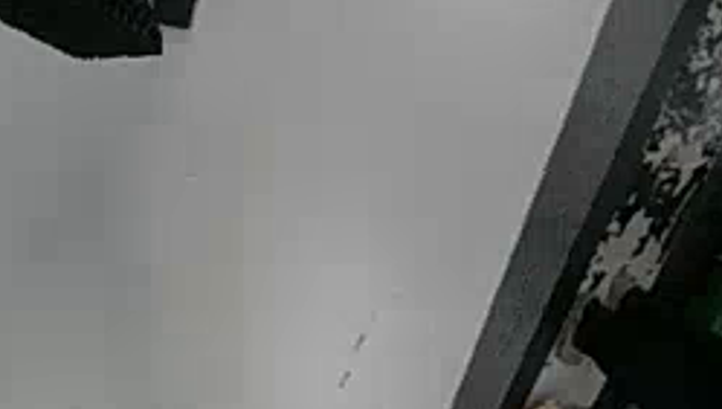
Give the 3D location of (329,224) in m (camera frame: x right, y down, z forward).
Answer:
(-0.023, 0.015, 0.465)

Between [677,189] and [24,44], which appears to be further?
[677,189]

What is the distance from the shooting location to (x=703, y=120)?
6.350 feet

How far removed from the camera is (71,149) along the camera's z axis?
14.19 inches

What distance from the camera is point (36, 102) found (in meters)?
0.34

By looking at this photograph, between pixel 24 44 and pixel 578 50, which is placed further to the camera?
pixel 578 50

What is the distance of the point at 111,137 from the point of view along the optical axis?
0.37 m

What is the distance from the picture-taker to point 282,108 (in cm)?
41.3

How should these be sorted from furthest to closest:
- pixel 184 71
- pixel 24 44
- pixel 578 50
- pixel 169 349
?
pixel 578 50, pixel 169 349, pixel 184 71, pixel 24 44

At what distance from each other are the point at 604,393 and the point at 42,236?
2.30m

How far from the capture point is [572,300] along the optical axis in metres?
1.95

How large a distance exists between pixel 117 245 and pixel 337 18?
19.7cm

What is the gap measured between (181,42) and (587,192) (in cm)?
160.6

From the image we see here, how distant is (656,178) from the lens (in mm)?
1924

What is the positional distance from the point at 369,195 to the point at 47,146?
0.21 m

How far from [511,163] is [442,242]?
3.51 inches

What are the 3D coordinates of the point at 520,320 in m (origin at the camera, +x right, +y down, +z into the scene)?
(0.479, 0.349, 1.852)

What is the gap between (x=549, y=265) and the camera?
1821mm

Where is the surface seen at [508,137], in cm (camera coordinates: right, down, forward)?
(12.3, -5.5, 51.8)

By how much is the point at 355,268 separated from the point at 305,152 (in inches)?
4.29

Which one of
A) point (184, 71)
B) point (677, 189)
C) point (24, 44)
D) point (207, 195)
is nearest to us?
point (24, 44)

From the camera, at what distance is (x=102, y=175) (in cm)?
37.4
